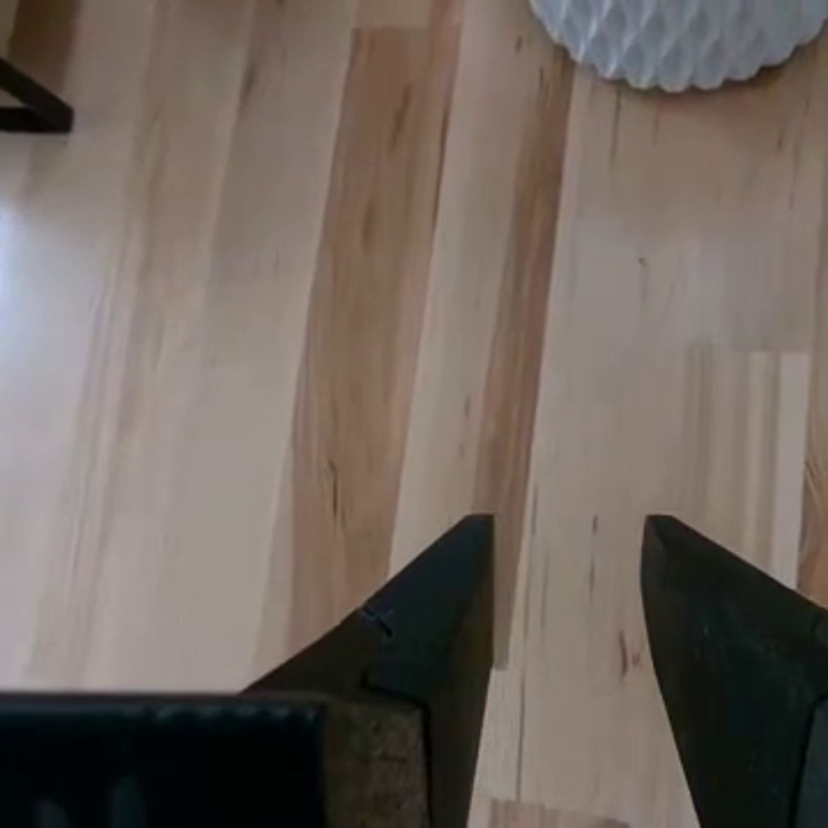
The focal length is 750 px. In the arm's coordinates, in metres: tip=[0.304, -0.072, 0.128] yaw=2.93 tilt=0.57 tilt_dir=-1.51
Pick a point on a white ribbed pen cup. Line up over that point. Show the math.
White ribbed pen cup: pixel (661, 44)
Where the gripper would land: (616, 563)
Gap right in the image ≈ 0.020 m
Gap up in the image ≈ 0.160 m
Image right, in the arm's axes = (cos(yaw), sin(yaw)) = (cos(2.93), sin(2.93)) = (-0.978, 0.210)
Image up, in the arm's axes = (-sin(yaw), cos(yaw)) = (-0.210, -0.978)
Move = gap right * image right + gap up * image up = 0.020 * (-0.978, 0.210) + 0.160 * (-0.210, -0.978) = (-0.053, -0.152) m
New position = tip + move = (0.304, -0.072) + (-0.053, -0.152) = (0.251, -0.224) m
Distance to move = sqrt((-0.053)^2 + (-0.152)^2) = 0.161 m
Lined up to begin with (within 0.02 m)? 0.161 >= 0.02, so no
